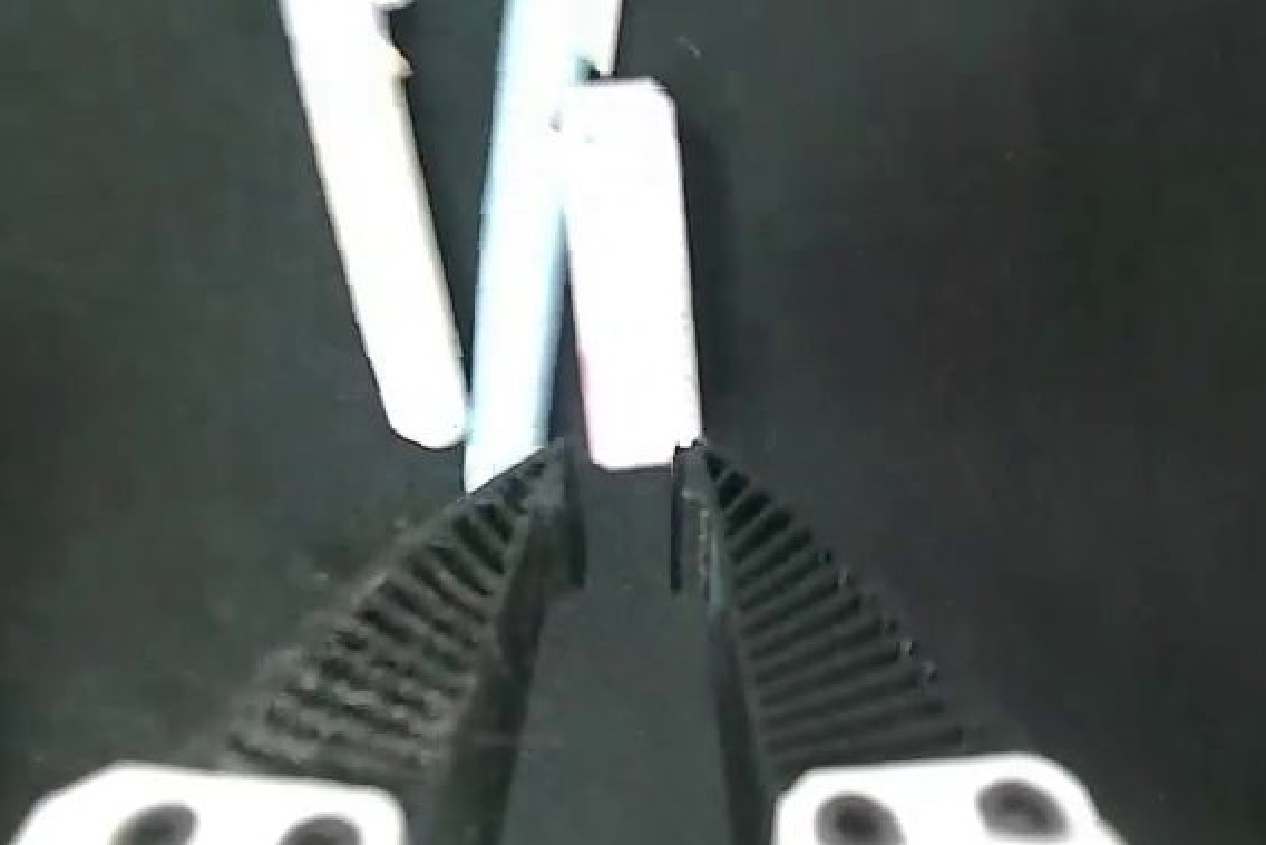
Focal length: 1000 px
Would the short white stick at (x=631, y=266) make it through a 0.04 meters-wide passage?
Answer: yes
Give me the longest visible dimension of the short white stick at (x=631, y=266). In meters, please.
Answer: 0.060 meters
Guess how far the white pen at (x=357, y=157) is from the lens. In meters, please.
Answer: 0.165 meters
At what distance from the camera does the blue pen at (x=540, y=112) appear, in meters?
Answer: 0.163 meters
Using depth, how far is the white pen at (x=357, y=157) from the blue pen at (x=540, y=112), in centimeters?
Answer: 3.1 centimeters
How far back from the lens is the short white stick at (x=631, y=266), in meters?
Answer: 0.155 meters
